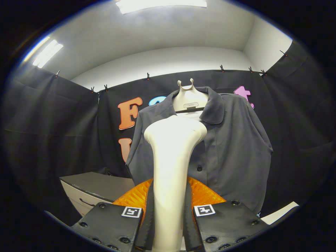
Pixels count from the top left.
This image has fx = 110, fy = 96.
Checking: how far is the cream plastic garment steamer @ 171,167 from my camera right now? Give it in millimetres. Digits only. 112
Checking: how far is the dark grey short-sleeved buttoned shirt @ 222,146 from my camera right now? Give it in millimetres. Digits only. 304
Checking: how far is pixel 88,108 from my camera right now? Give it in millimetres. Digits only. 1208
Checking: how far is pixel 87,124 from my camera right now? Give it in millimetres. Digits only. 1134
